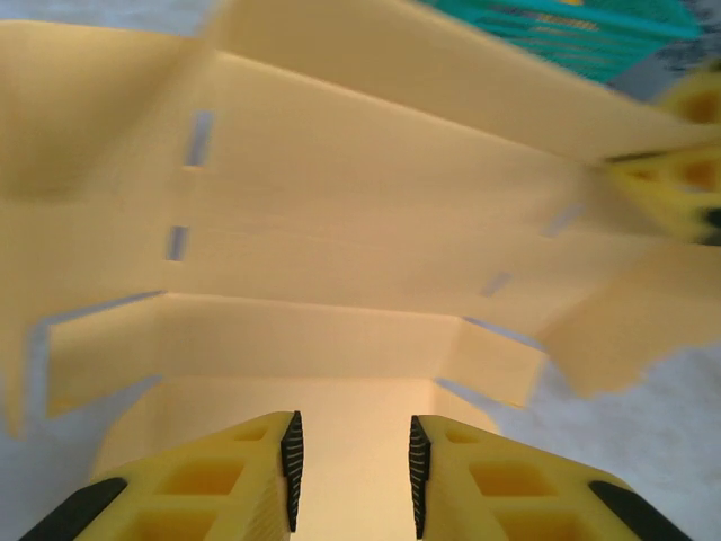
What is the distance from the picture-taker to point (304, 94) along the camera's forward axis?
11.2 centimetres

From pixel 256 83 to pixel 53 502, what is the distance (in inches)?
8.11

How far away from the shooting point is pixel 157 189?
0.429 feet

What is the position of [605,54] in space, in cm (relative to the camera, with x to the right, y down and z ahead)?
(28.1, -24.4, 48.7)

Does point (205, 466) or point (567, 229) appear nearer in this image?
point (205, 466)

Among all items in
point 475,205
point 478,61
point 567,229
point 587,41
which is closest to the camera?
point 478,61

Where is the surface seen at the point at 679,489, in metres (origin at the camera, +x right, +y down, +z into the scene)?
(0.235, 0.155, 0.316)

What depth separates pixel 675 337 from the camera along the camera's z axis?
186 mm

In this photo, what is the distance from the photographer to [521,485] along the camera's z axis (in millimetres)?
71

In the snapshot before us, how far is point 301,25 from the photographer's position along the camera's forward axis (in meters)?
0.09

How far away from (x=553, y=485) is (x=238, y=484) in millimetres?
45

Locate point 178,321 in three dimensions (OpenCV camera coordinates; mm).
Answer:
(-70, 19, 176)

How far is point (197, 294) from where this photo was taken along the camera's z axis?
17.2 cm

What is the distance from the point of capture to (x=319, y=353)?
0.705 ft

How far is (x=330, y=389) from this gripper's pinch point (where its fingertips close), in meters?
0.14

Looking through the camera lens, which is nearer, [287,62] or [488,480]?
[488,480]

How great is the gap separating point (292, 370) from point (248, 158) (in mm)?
121

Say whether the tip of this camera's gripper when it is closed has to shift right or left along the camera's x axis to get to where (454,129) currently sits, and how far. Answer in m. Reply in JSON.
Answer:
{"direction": "right", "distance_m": 0.029}

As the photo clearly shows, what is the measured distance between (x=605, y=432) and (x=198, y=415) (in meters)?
0.28

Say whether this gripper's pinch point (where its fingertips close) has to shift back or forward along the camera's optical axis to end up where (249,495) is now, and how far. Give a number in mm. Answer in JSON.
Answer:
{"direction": "back", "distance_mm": 34}

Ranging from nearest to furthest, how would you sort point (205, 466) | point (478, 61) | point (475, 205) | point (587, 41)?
point (205, 466), point (478, 61), point (475, 205), point (587, 41)

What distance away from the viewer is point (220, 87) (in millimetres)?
108

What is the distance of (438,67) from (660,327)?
0.16 metres

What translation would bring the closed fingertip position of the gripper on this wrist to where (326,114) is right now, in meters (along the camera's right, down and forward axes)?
(-0.008, -0.077, 0.024)

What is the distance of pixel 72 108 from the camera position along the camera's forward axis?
0.10 m

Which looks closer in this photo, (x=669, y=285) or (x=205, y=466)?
(x=205, y=466)
